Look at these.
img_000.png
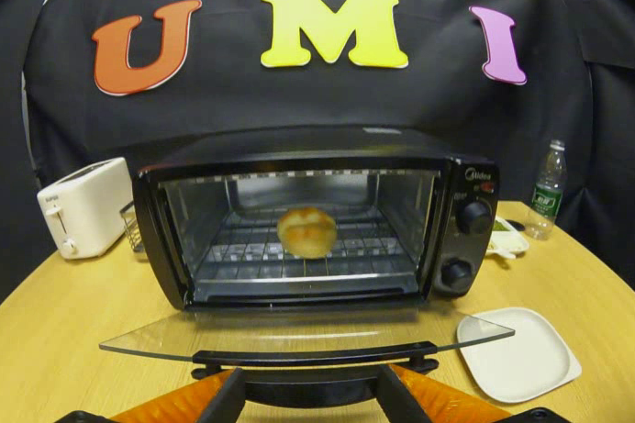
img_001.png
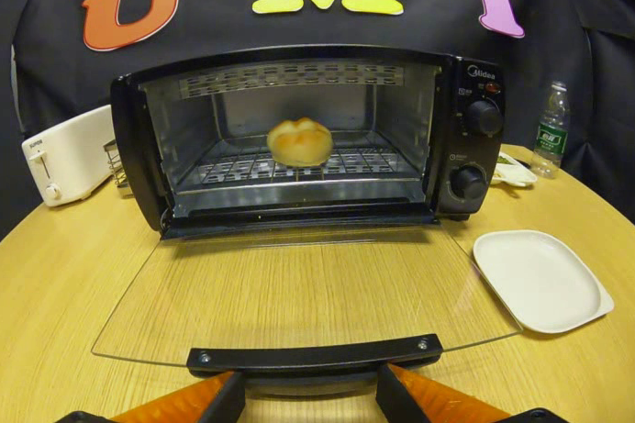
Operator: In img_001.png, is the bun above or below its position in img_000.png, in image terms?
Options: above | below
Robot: above
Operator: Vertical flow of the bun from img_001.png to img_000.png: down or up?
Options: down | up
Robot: down
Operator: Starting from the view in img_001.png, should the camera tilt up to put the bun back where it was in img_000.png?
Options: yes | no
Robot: yes
